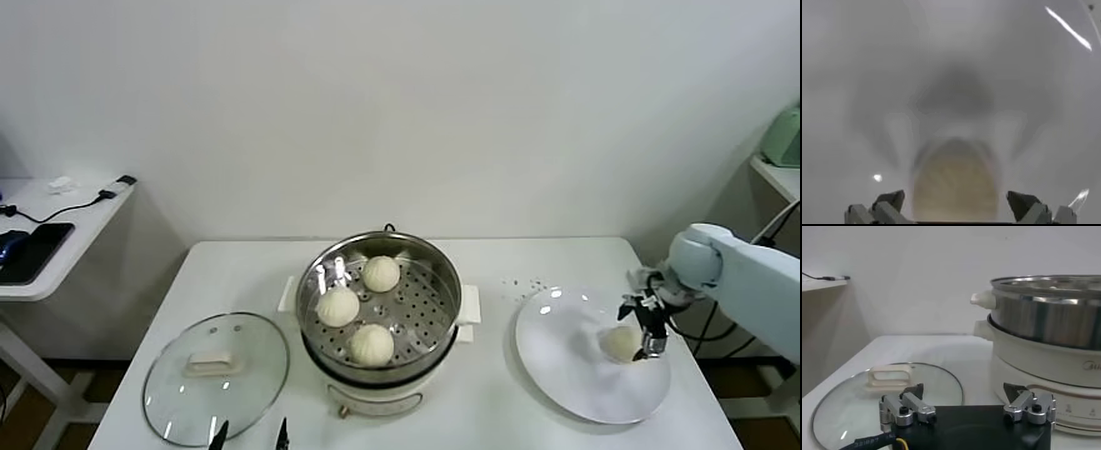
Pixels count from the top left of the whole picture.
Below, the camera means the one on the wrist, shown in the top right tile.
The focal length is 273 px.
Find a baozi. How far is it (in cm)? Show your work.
Position in the image: (956, 179)
Edge pixels: (913, 180), (995, 180)
Span in pixels = 995 − 913 = 82 px
Physical span ≈ 7.9 cm
Distance from the camera = focal length × physical span / span in pixels = 273 × 7.9 / 82 = 26.3 cm
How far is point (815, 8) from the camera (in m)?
0.23
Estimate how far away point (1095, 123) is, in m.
0.27
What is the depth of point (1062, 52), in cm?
26.1
